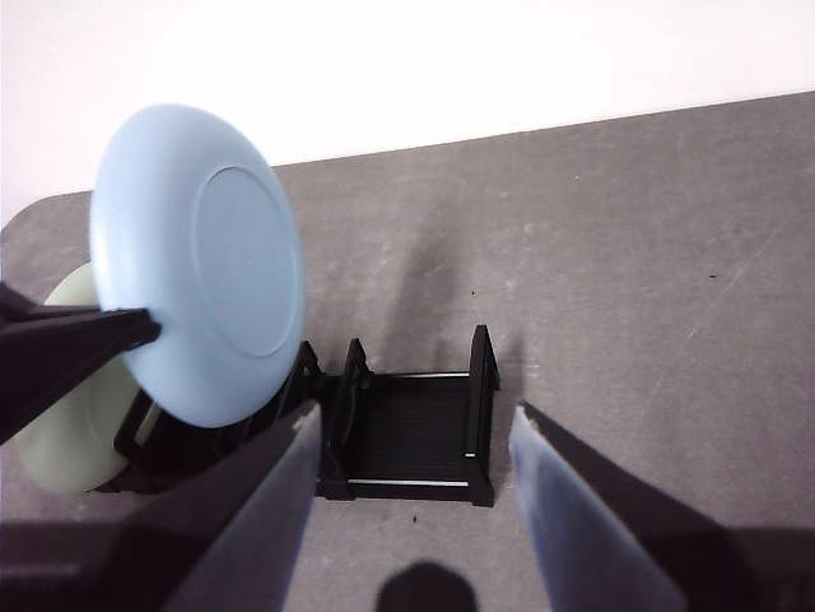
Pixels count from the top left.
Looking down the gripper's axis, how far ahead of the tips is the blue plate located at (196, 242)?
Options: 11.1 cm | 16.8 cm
16.8 cm
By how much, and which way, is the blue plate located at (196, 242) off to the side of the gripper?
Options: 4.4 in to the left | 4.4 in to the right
4.4 in to the left
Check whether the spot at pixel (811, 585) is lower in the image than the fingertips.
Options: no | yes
yes
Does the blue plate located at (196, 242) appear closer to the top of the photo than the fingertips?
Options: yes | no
yes
